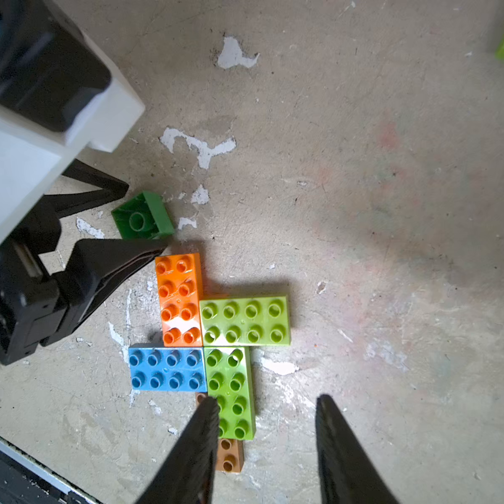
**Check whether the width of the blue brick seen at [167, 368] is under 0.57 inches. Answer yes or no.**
no

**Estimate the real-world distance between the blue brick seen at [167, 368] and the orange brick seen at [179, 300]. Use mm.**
Just about 50 millimeters.

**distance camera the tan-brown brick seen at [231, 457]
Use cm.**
Looks like 21.5 centimeters.

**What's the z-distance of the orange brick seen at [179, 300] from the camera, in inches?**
It's roughly 8.2 inches from the lens.

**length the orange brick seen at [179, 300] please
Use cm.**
Somewhere around 6.2 centimeters.

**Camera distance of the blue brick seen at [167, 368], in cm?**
About 21.5 centimeters.

